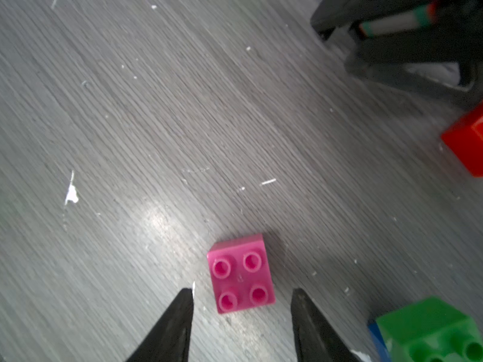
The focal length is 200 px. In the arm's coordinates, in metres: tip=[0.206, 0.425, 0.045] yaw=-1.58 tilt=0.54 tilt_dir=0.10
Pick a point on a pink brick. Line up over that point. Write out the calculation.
Pink brick: pixel (240, 272)
Spot straight below the gripper: (251, 290)
Error right in the image: about -0.006 m
Error up in the image: about 0.008 m
Image right, in the arm's axes = (cos(yaw), sin(yaw)) = (cos(-1.58), sin(-1.58)) = (-0.009, -1.000)
Image up, in the arm's axes = (-sin(yaw), cos(yaw)) = (1.000, -0.009)
Move = error right * image right + error up * image up = -0.006 * (-0.009, -1.000) + 0.008 * (1.000, -0.009) = (0.008, 0.006) m
New position = tip + move = (0.206, 0.425) + (0.008, 0.006) = (0.214, 0.431) m
Distance to move = sqrt(0.008^2 + 0.006^2) = 0.010 m
Lined up before the move (within 0.02 m)? 0.010 < 0.02, so yes
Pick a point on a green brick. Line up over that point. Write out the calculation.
Green brick: pixel (429, 329)
Spot straight below the gripper: (251, 290)
Error right in the image: about 0.076 m
Error up in the image: about -0.007 m
Image right, in the arm's axes = (cos(yaw), sin(yaw)) = (cos(-1.58), sin(-1.58)) = (-0.009, -1.000)
Image up, in the arm's axes = (-sin(yaw), cos(yaw)) = (1.000, -0.009)
Move = error right * image right + error up * image up = 0.076 * (-0.009, -1.000) + (-0.007) * (1.000, -0.009) = (-0.008, -0.076) m
New position = tip + move = (0.206, 0.425) + (-0.008, -0.076) = (0.198, 0.349) m
Distance to move = sqrt((-0.008)^2 + (-0.076)^2) = 0.076 m
Lined up before the move (within 0.02 m)? 0.076 >= 0.02, so no
